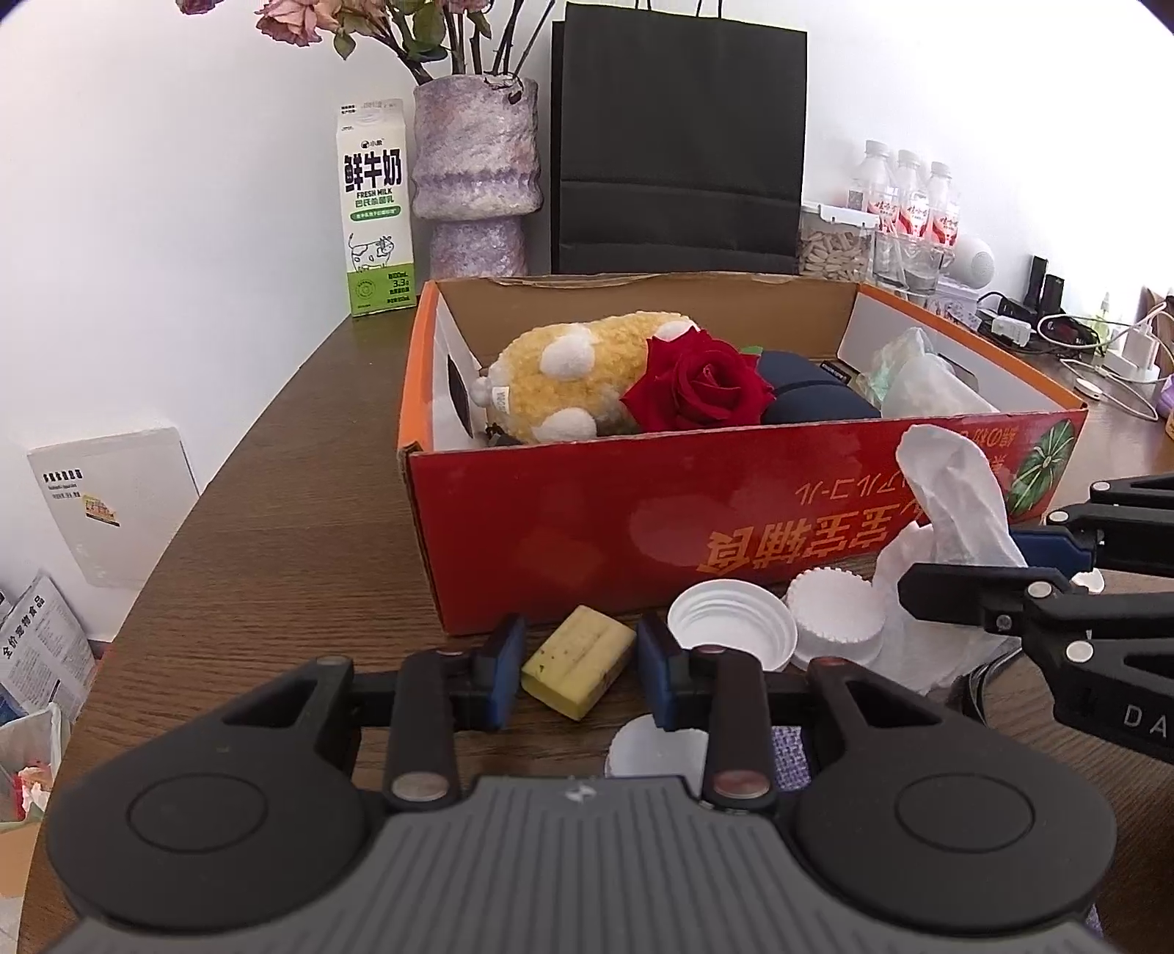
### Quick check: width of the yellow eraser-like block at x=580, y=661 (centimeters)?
2.2 cm

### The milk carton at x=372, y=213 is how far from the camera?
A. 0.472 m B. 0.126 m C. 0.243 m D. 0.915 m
A. 0.472 m

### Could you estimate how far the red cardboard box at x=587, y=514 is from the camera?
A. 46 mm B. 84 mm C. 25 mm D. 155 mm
D. 155 mm

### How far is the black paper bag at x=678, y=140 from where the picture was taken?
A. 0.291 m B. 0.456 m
B. 0.456 m

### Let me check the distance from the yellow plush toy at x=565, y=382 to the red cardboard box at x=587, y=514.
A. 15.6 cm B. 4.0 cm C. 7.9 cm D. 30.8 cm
C. 7.9 cm

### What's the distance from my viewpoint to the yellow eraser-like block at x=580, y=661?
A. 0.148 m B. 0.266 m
A. 0.148 m

